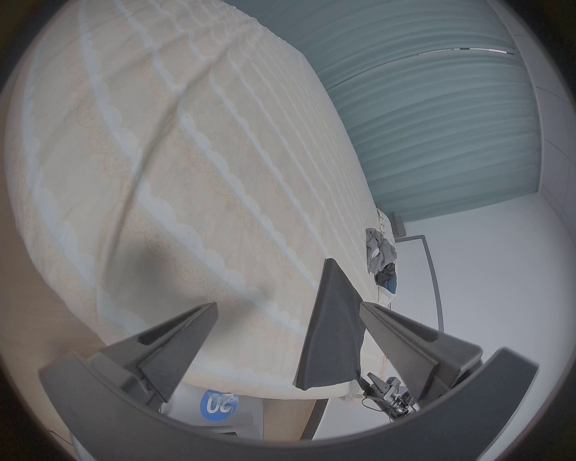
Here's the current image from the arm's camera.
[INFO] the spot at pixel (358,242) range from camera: 525 mm
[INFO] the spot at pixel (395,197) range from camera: 1493 mm
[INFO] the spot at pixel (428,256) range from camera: 1175 mm
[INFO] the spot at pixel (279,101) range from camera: 265 mm
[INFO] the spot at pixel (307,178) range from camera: 292 mm
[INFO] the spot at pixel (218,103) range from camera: 149 mm
